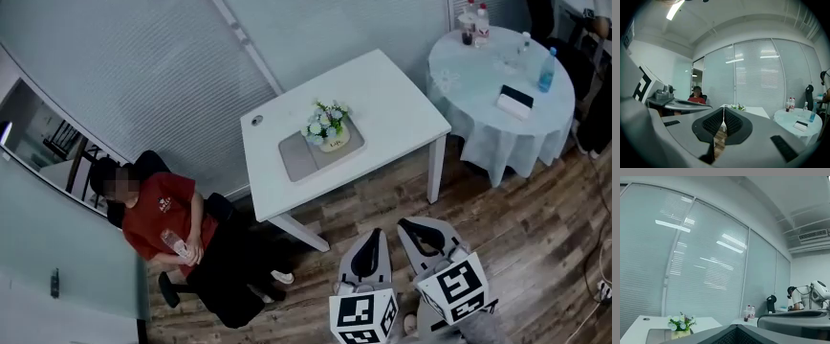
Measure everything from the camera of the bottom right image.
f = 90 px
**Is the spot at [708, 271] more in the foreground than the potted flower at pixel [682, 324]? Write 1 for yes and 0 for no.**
0

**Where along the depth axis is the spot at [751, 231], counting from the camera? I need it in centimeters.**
176.2 cm

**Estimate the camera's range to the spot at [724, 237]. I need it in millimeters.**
1384 mm

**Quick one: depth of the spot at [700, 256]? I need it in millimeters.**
1137 mm

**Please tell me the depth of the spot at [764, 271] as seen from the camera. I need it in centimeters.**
173.6 cm

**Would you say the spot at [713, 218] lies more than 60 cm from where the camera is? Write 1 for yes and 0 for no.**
1

